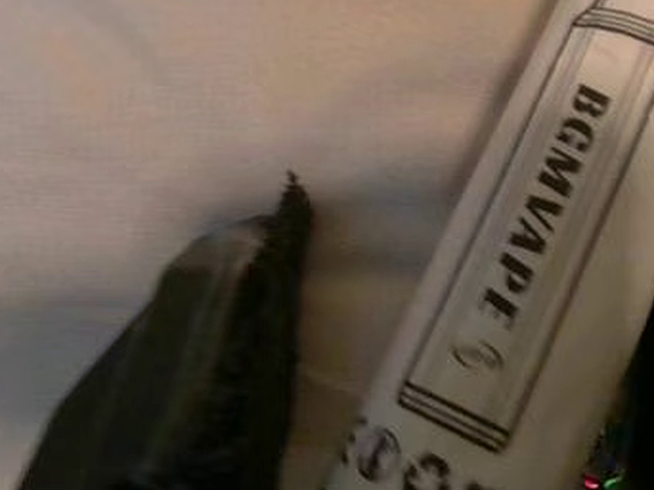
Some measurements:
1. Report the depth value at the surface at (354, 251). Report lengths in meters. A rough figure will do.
0.10 m, roughly.
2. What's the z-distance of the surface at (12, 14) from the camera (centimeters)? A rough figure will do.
Its depth is about 11 cm.
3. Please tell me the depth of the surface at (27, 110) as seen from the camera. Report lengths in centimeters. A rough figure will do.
I'd estimate 10 cm.
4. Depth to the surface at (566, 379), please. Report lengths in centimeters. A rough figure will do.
I'd say 7 cm.
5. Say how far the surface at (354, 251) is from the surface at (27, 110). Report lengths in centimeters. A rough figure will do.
They're about 5 cm apart.
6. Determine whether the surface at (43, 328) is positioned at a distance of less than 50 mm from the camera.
no
